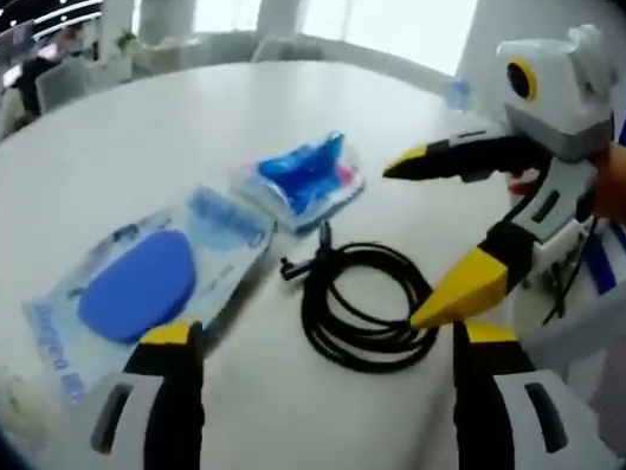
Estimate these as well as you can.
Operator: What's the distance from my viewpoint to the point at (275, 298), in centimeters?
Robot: 17.4 cm
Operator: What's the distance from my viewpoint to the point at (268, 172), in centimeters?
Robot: 21.4 cm
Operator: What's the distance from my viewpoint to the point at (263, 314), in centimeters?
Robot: 16.4 cm
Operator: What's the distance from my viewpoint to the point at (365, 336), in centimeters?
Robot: 15.6 cm
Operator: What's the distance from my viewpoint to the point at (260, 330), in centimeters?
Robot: 15.5 cm
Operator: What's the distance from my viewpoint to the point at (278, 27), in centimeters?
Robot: 210.5 cm
